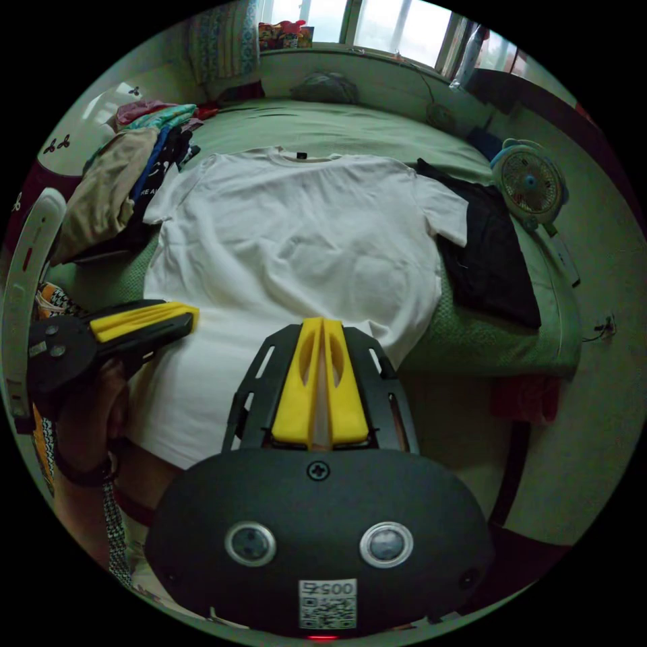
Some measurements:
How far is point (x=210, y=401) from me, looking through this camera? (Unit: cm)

18 cm.

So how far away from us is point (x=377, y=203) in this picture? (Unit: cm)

30 cm.

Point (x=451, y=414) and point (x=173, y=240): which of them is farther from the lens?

Point (x=451, y=414).

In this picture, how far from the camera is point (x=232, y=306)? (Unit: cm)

23 cm.

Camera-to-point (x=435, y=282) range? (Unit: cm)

25 cm.

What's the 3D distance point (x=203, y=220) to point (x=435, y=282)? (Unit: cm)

41 cm.

